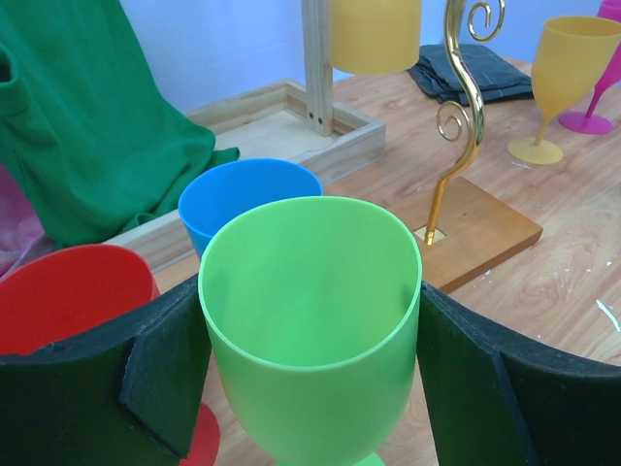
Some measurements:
How close are the fingertips to the green garment @ column 102, row 155, distance-wise? Give it in centimetres. -> Roughly 33.4 cm.
